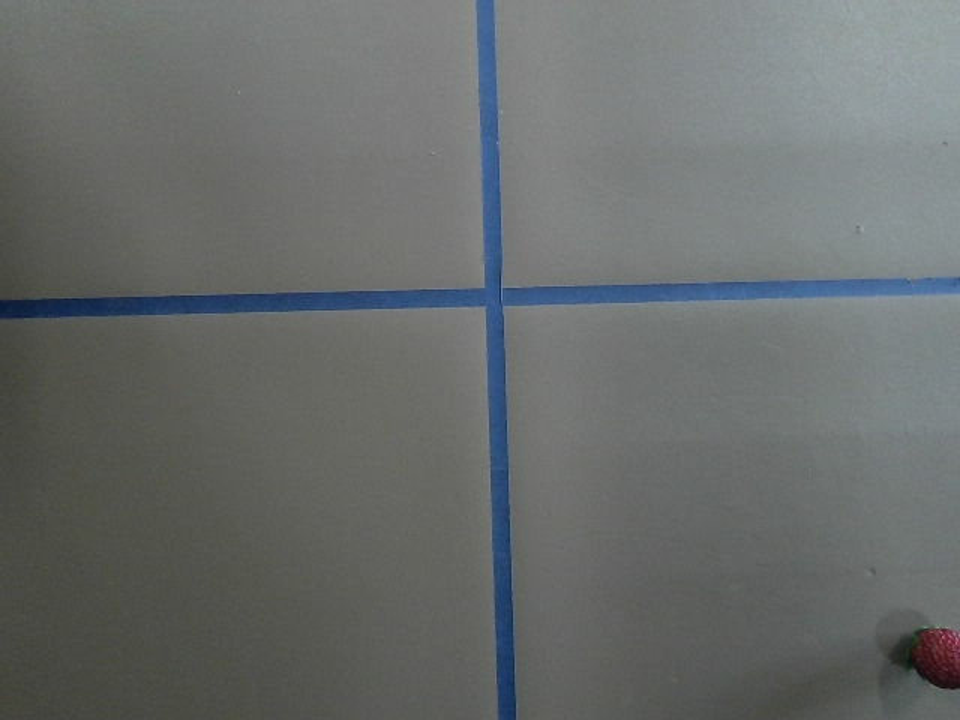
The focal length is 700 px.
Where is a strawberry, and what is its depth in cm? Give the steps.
Pixel: (935, 656)
Edges: (935, 629), (935, 684)
Span in the image = 684 − 629 = 55 px
Actual span ≈ 2.8 cm
Distance = focal length × actual span ÷ span in the image = 700 × 2.8 ÷ 55 = 35.6 cm
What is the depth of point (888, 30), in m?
0.390
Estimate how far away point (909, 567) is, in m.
0.389
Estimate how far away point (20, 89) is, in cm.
36.8
